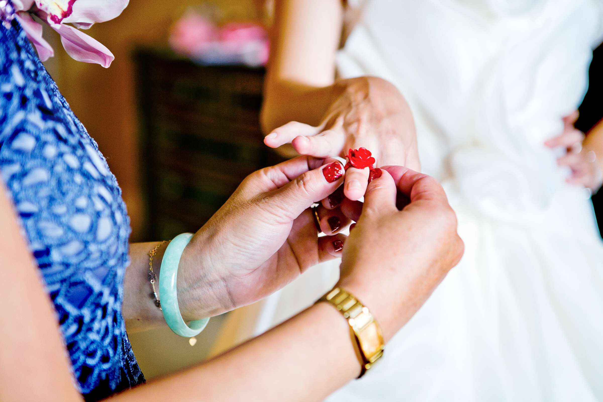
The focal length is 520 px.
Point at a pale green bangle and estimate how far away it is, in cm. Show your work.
Pixel: (171, 289)
Opposite edges: (170, 242), (181, 336)
Span in the image = √((181 − 170)² + (336 − 242)²) = 95 px
Physical span ≈ 8.0 cm
Distance from the camera = focal length × physical span / span in the image = 520 × 8.0 / 95 = 43.8 cm
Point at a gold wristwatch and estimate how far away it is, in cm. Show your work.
Pixel: (358, 327)
Opposite edges: (338, 287), (376, 361)
Span in the image = √((376 − 338)² + (361 − 287)²) = 83 px
Physical span ≈ 5.4 cm
Distance from the camera = focal length × physical span / span in the image = 520 × 5.4 / 83 = 33.8 cm
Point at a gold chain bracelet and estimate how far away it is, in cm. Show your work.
Pixel: (153, 274)
Opposite edges: (155, 246), (155, 305)
Span in the image = 305 − 246 = 59 px
Physical span ≈ 5.2 cm
Distance from the camera = focal length × physical span / span in the image = 520 × 5.2 / 59 = 45.8 cm
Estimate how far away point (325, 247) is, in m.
0.491
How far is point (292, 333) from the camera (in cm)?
33.5
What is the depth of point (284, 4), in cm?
67.0
